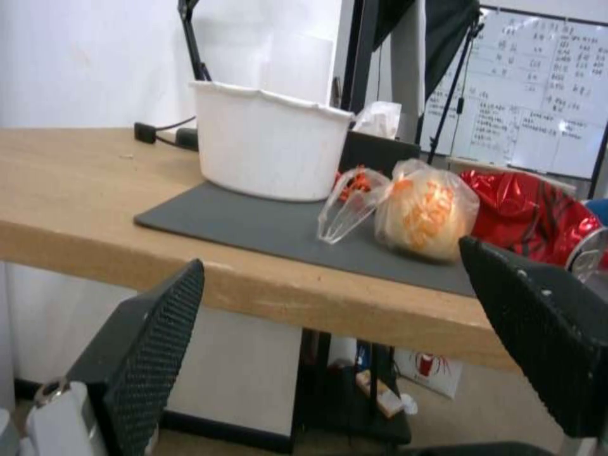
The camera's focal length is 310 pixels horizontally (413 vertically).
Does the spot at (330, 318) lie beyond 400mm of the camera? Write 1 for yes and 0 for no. 0
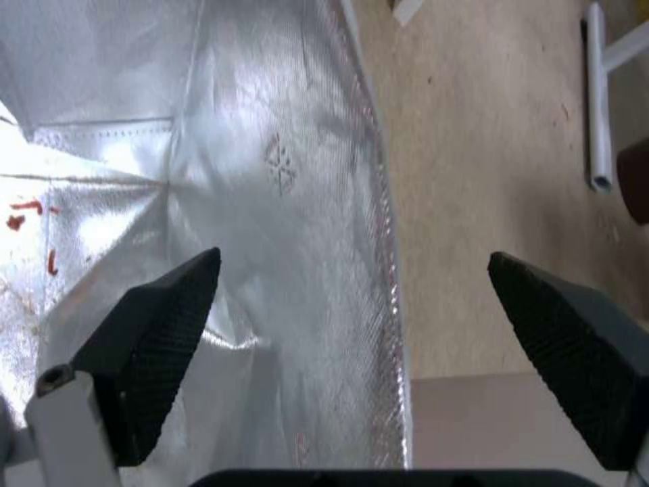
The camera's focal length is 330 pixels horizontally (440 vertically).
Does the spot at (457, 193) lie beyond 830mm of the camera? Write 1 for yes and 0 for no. 0
